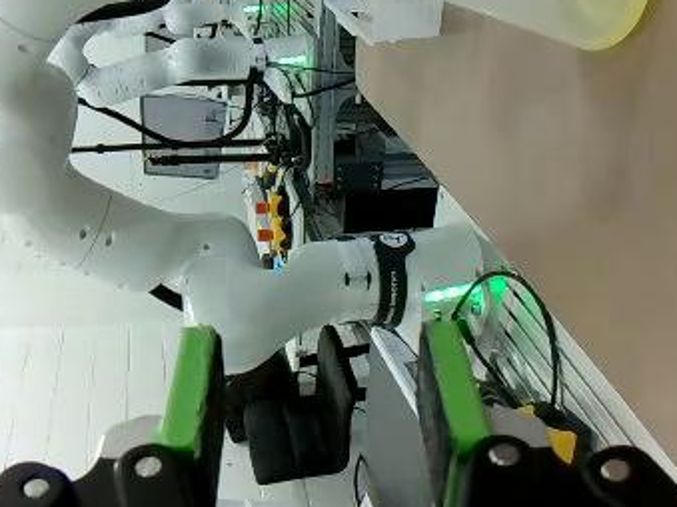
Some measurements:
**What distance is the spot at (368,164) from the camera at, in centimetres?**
225.3 cm

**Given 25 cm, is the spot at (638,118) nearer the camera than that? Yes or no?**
No

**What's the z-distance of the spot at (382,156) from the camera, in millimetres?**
2282 mm

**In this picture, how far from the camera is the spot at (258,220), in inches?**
91.9 in

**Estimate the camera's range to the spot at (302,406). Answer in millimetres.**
3056 mm

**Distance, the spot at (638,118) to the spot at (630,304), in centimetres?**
11.9 cm

